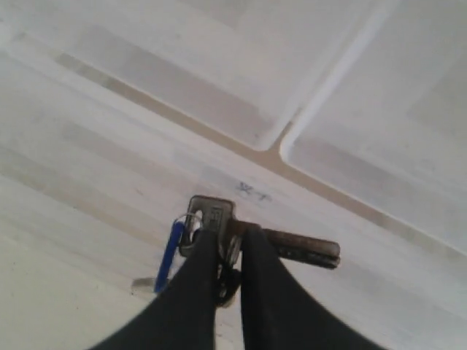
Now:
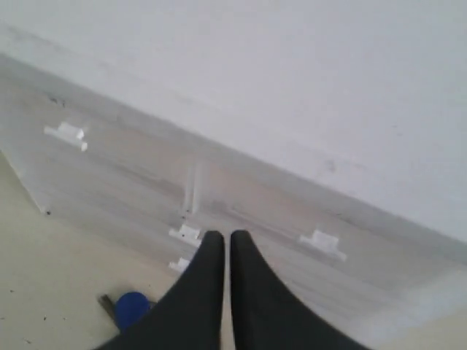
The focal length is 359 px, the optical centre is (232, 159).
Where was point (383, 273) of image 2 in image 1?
out of view
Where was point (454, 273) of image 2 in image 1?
out of view
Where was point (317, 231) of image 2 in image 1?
out of view
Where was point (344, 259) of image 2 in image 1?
out of view
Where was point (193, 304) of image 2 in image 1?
on the gripper
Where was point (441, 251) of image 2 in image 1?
out of view
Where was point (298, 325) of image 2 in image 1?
on the gripper
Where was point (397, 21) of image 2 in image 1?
out of view
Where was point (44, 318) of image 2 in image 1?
out of view
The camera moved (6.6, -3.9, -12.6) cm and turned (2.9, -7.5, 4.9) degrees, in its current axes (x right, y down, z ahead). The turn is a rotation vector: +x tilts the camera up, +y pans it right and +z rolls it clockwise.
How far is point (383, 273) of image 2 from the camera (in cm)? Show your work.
Match in image 1: out of view, so can't triangulate
Estimated depth ≈ 22.4 cm
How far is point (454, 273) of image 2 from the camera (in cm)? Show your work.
Match in image 1: out of view, so can't triangulate
Estimated depth ≈ 19.2 cm
